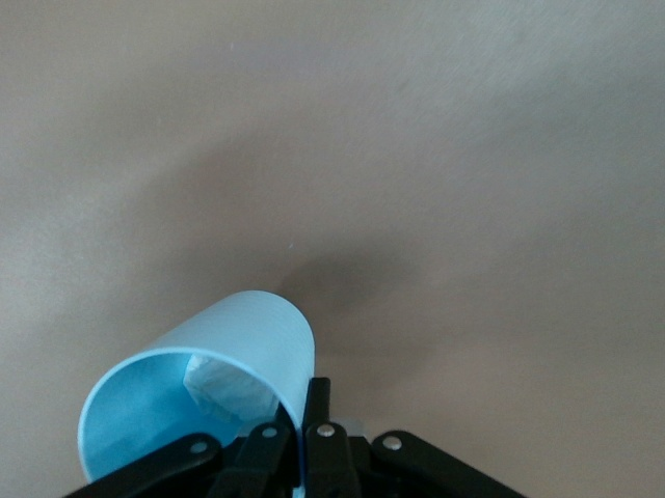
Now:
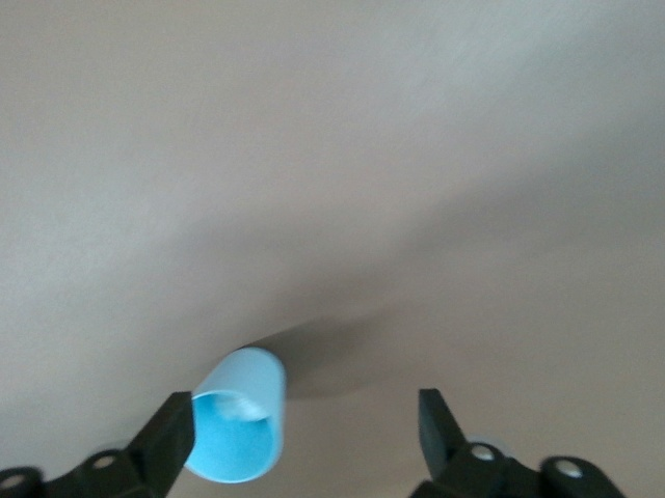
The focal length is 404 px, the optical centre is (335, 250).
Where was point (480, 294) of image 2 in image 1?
[634, 192]
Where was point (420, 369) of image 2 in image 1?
[523, 323]
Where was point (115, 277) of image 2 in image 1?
[56, 165]
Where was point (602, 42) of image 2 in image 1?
out of view
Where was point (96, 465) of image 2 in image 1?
on the gripper
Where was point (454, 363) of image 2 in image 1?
[581, 314]
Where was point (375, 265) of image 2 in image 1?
[458, 141]
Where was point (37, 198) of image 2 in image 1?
out of view
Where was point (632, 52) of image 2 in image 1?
out of view
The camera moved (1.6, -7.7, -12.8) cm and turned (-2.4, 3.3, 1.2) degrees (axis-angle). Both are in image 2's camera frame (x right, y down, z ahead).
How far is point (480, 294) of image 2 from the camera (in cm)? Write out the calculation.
Match in image 1: (634, 192)
Lens distortion: small
With the camera's turn undone = (634, 192) rotated by (2.4, -3.3, -1.2) degrees = (600, 171)
Shift in y = 171 - 294 = -123 px
Pixels from centre = 171 - 250 = -79 px
Depth = (focal length × move down - pixels from centre × move ahead) / shift = (404 × (-7.7) - (-79) × (-12.8)) / (-123) = (-3110.8 - 1011.2) / (-123) = -4122 / (-123) = 33.5 cm
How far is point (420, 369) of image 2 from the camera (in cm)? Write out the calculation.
Match in image 1: (523, 323)
Lens distortion: small
With the camera's turn undone = (523, 323) rotated by (2.4, -3.3, -1.2) degrees = (496, 300)
Shift in x = 496 - 420 = 76 px
Pixels from centre = 496 - 335 = 161 px
Depth = (focal length × move right - pixels from centre × move ahead) / shift = (404 × 1.6 - 161 × (-12.8)) / 76 = (646.4 - (-2060.8)) / 76 = 2707.2 / 76 = 35.6 cm
